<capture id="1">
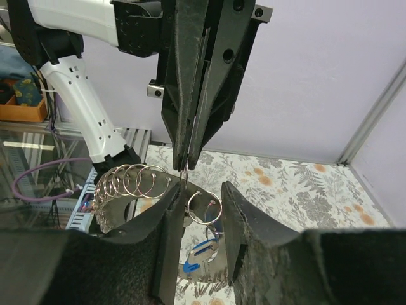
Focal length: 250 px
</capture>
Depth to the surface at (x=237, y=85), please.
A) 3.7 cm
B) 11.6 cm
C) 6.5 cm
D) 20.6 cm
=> D
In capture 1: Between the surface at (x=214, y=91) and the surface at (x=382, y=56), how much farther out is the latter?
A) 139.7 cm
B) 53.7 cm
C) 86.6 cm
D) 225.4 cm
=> B
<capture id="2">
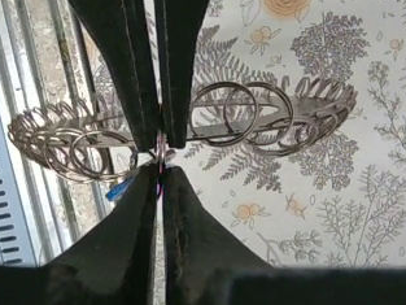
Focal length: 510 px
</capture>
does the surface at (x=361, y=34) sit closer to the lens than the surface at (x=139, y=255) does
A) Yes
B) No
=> B
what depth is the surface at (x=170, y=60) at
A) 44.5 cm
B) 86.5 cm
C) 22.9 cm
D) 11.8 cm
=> D
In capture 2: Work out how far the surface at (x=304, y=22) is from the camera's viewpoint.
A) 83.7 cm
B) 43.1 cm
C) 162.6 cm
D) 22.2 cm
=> B
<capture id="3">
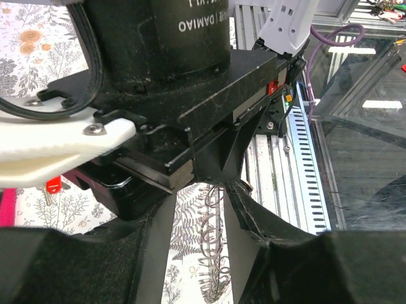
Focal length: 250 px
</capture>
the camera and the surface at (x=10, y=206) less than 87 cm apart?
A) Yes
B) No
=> A
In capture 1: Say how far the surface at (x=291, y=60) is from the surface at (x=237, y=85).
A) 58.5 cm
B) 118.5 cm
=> A
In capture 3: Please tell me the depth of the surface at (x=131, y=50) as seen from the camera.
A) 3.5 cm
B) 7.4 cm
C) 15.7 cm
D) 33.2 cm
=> B
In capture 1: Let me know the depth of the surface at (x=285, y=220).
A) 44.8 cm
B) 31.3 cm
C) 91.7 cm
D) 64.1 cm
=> D
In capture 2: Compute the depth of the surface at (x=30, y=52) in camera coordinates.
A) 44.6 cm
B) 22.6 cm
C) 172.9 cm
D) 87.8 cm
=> A
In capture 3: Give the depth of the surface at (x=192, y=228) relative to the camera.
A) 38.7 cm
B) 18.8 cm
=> A
